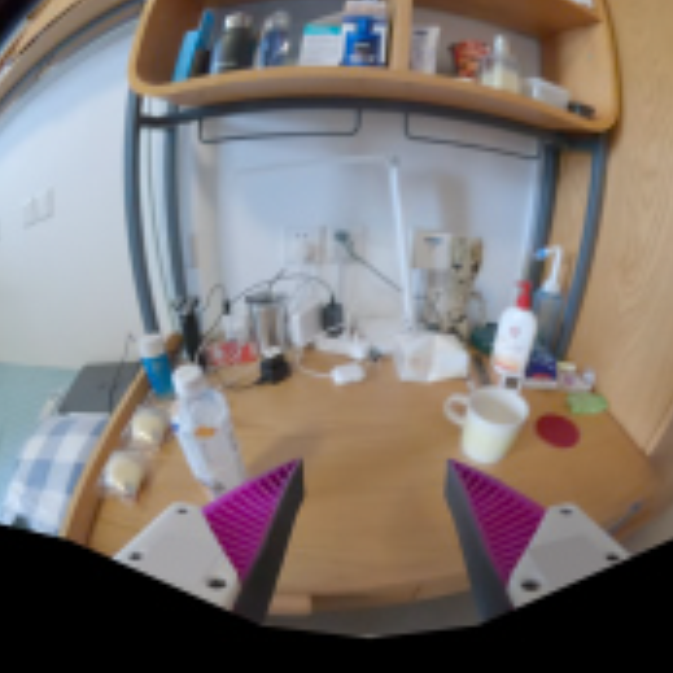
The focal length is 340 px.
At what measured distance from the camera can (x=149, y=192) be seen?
62.7 centimetres

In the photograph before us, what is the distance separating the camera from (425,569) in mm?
303

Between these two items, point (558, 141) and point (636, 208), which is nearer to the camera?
point (636, 208)

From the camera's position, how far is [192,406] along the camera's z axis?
280mm

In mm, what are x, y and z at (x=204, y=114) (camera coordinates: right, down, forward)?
(-240, -376, 459)

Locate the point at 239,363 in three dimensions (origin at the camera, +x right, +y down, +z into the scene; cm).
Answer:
(-19.6, 5.5, 66.2)

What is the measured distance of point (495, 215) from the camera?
0.69 m

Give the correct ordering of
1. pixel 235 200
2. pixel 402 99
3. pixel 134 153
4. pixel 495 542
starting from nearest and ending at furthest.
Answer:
pixel 495 542
pixel 134 153
pixel 402 99
pixel 235 200

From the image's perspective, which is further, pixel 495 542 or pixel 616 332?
pixel 616 332

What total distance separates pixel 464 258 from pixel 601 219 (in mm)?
307

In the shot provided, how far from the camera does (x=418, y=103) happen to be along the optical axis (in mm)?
470

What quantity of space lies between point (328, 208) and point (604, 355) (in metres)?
0.64

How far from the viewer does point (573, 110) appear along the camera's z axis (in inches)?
15.79

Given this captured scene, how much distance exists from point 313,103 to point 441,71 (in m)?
0.28

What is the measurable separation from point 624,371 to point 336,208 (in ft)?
2.18

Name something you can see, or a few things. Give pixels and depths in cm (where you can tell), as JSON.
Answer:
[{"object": "red cap", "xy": [523, 293], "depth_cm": 54.3}, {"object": "white mug", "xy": [488, 422]}, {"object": "clear plastic bottle", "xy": [204, 425]}, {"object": "two-tier wooden shelf", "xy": [383, 71], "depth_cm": 35.3}]

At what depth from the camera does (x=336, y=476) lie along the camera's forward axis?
1.424 feet

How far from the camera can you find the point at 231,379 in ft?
2.03
